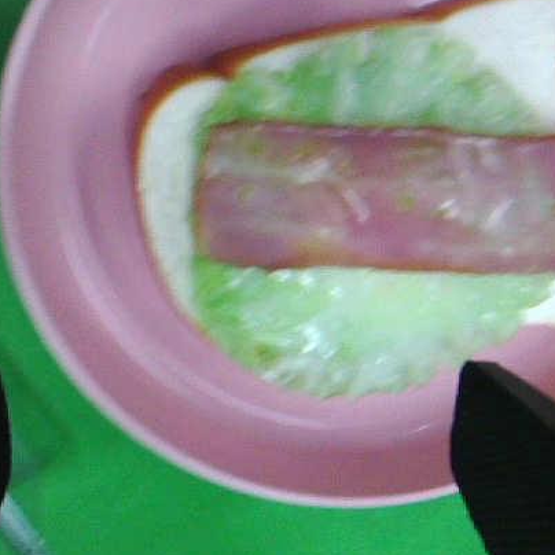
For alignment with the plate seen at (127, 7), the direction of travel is left.
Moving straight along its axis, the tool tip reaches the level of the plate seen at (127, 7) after 3.7 inches.
